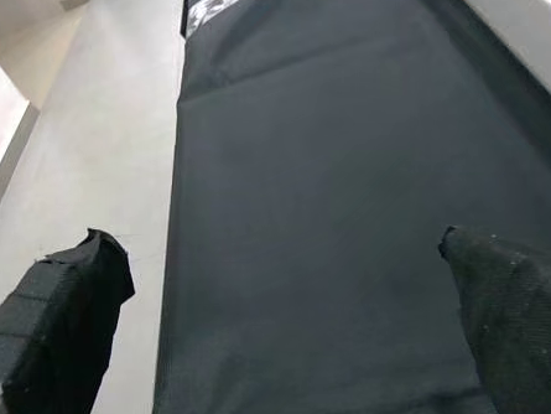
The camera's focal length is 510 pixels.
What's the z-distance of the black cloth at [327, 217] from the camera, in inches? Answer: Roughly 7.9 in
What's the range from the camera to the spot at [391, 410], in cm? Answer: Roughly 14.3 cm
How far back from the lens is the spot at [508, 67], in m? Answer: Roughly 0.218 m
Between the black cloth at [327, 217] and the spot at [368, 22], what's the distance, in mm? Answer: Roughly 140 mm
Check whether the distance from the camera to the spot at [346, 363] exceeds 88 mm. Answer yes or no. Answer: Yes
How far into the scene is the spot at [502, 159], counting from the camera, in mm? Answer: Roughly 186 mm
